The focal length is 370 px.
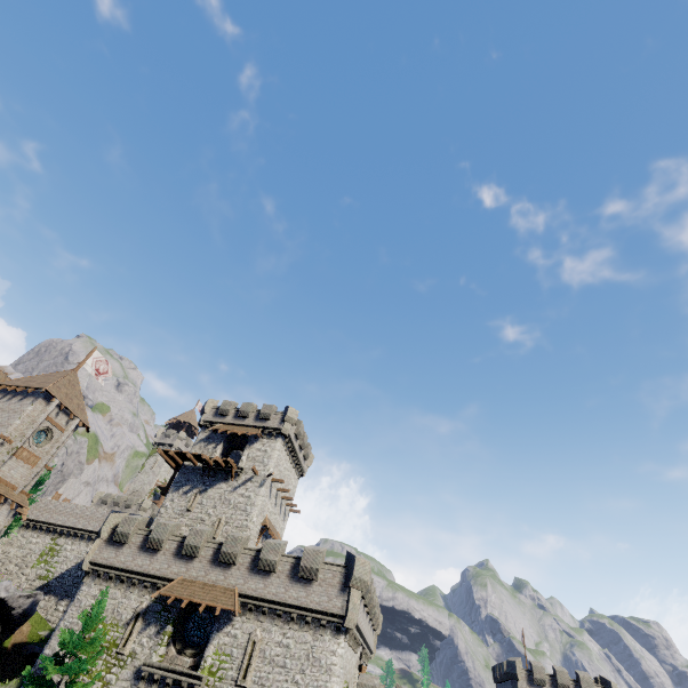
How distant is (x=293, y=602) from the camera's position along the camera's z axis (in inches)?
925

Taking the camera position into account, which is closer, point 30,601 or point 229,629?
point 229,629

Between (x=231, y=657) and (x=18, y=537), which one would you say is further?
(x=18, y=537)

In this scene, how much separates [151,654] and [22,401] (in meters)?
27.2

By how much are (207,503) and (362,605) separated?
684 inches

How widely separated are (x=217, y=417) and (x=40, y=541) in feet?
84.2

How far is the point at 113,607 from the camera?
979 inches

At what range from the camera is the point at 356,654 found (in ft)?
89.1

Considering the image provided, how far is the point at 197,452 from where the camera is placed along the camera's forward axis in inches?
1551

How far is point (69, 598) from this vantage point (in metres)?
37.5

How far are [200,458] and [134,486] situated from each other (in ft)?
150

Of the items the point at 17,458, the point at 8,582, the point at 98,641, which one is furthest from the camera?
the point at 17,458

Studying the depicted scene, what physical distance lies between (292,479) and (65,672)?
25.5 m

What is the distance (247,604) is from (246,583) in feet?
3.93

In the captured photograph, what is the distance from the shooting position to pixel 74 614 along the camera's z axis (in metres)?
24.8

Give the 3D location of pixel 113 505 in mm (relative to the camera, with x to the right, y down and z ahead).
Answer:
(-41113, 29187, 64279)

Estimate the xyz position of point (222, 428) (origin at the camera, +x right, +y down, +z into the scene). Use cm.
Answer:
(-1355, 955, 4031)

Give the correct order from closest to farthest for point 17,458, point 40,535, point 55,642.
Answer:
point 55,642, point 17,458, point 40,535

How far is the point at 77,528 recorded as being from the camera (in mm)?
42221

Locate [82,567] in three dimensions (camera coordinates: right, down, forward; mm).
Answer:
(-19329, 16662, 26512)

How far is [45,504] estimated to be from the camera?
44954mm

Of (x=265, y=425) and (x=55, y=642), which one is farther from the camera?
(x=265, y=425)

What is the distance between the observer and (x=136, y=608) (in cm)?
2456
